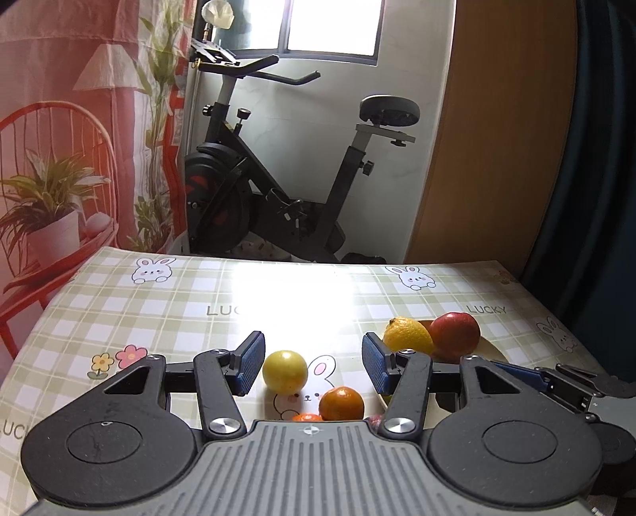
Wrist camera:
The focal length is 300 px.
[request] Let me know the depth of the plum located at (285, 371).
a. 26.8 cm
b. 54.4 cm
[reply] a
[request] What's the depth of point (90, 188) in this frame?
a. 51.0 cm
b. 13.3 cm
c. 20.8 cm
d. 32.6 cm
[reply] a
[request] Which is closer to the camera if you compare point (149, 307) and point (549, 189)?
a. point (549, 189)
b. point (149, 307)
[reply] b
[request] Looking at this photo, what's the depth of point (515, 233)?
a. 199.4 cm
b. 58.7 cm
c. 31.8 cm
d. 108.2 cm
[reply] b
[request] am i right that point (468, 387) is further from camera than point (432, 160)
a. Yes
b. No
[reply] b
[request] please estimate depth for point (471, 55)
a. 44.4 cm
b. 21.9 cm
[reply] a
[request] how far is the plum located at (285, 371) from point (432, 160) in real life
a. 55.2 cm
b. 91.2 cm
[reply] a
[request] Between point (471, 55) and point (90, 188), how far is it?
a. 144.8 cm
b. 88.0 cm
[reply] b
